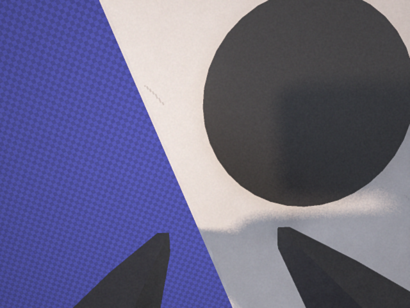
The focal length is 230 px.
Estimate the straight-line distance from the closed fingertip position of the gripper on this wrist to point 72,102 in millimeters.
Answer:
863

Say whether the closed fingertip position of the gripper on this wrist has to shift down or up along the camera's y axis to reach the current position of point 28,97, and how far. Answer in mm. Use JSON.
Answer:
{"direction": "up", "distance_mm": 237}

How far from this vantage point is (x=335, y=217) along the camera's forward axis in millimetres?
115

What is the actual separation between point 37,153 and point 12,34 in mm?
402

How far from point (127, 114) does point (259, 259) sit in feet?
2.55

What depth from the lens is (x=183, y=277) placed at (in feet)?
2.98

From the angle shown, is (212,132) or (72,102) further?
(72,102)

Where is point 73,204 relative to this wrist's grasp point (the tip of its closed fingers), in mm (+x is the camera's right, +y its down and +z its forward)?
(-499, 146, 747)

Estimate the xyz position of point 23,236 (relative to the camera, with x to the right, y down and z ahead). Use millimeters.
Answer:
(-688, 310, 873)

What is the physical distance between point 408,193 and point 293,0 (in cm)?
10.6

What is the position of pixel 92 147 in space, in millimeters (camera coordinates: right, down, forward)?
(-405, -24, 825)

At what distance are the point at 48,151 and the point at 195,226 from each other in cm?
60.1

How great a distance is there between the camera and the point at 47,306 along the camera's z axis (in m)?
0.92

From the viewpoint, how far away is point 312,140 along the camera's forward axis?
0.10 m

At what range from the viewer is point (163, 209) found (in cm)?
86.5

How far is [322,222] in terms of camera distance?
0.377 feet

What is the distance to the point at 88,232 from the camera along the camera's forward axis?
87.5 cm

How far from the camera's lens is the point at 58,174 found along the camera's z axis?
839 mm

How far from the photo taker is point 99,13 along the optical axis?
2.488 ft

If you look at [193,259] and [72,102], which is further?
[193,259]

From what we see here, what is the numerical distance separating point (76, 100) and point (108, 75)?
143 millimetres

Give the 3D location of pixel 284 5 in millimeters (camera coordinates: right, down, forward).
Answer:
(33, -62, 96)

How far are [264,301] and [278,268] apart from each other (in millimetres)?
20
